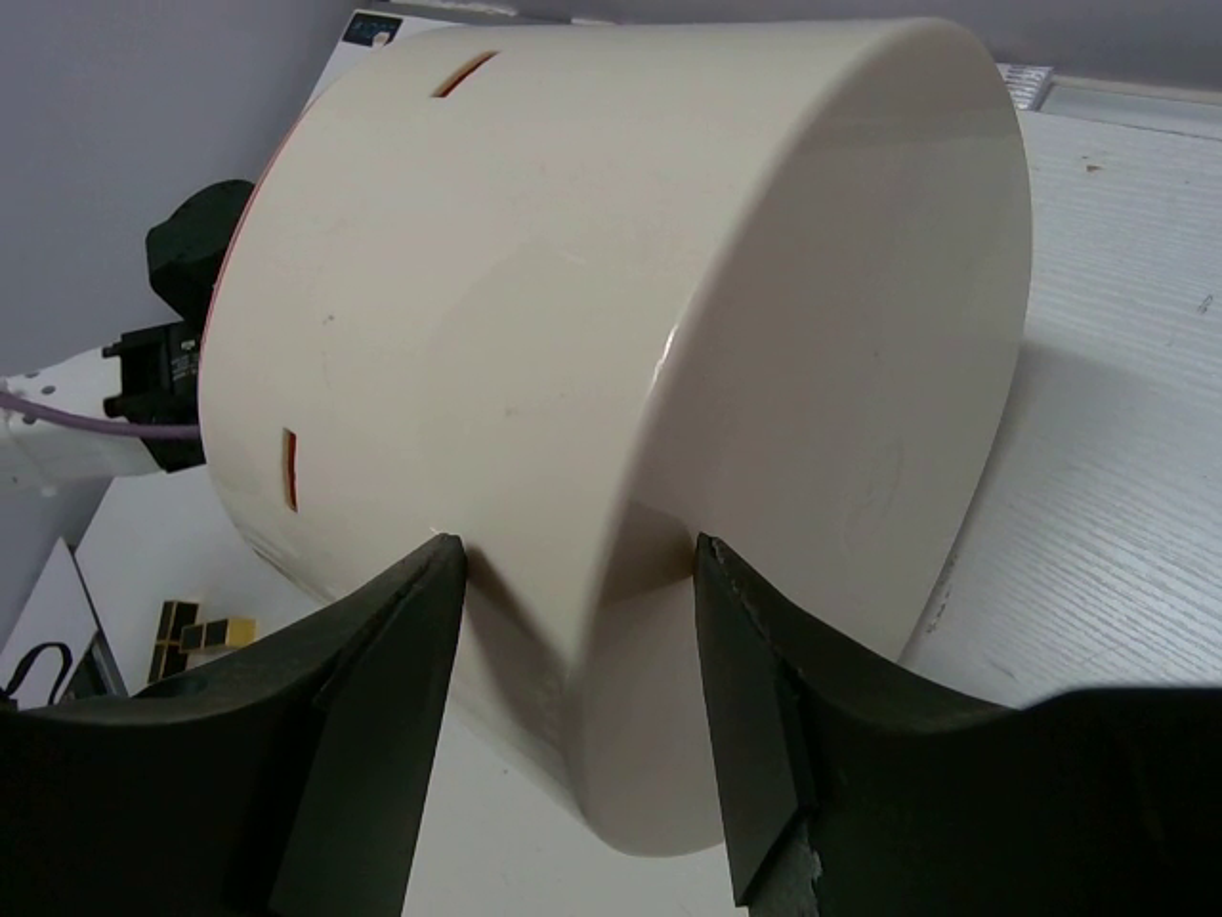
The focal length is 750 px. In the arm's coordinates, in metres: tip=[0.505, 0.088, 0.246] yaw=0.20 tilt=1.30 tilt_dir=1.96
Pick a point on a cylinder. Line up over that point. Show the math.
Cylinder: at (579, 300)
Going straight down, the gripper lands at: (580, 553)
Error right in the picture: about 0.017 m
Error up in the picture: about 0.039 m
Picture right, in the arm's axes = (cos(yaw), sin(yaw)) = (cos(0.20), sin(0.20)) = (0.980, 0.199)
Picture up, in the arm's axes = (-sin(yaw), cos(yaw)) = (-0.199, 0.980)
Move = error right * picture right + error up * picture up = 0.017 * (0.980, 0.199) + 0.039 * (-0.199, 0.980) = (0.009, 0.042) m
Target = tip + move = (0.505, 0.088) + (0.009, 0.042) = (0.514, 0.130) m
Distance to move = sqrt(0.009^2 + 0.042^2) = 0.043 m
Lined up to begin with (within 0.02 m)? 0.043 >= 0.02, so no
